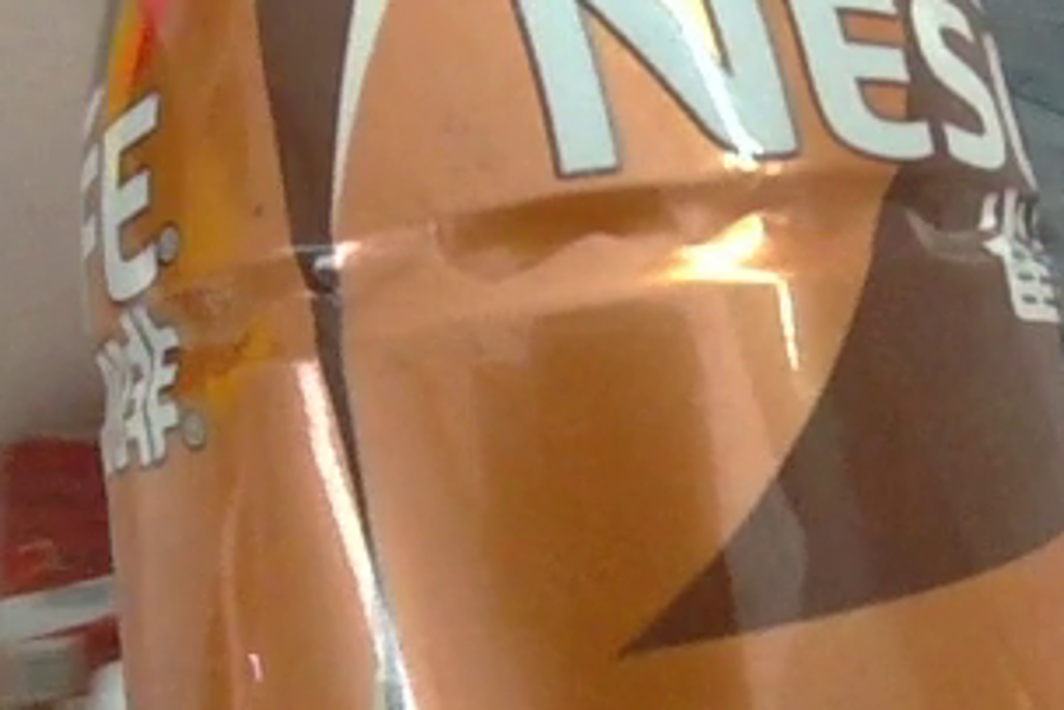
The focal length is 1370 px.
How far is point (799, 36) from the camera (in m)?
0.064
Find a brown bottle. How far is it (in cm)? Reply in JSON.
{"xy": [638, 704], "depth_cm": 5.6}
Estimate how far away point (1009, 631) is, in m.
0.063
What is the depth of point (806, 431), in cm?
5.9
